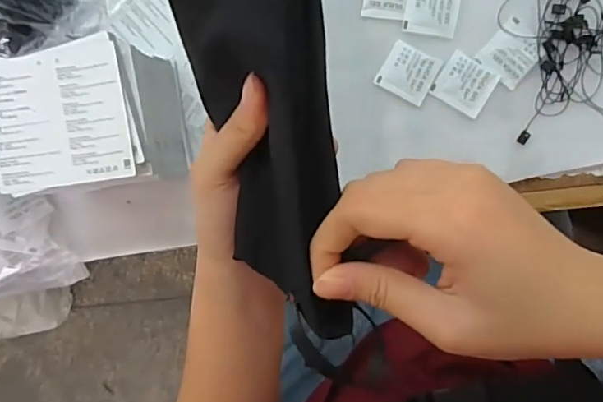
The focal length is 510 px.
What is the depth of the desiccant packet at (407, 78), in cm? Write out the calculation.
Edge pixels: (384, 61), (432, 87)
Actual span ≈ 4.3 cm
Span in pixels = √((432 − 384)² + (87 − 61)²) = 55 px
Depth = focal length × actual span ÷ span in pixels = 510 × 4.3 ÷ 55 = 39.9 cm
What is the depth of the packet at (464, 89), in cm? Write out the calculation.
Edge pixels: (440, 70), (488, 99)
Actual span ≈ 4.4 cm
Span in pixels = √((488 − 440)² + (99 − 70)²) = 56 px
Depth = focal length × actual span ÷ span in pixels = 510 × 4.4 ÷ 56 = 40.1 cm
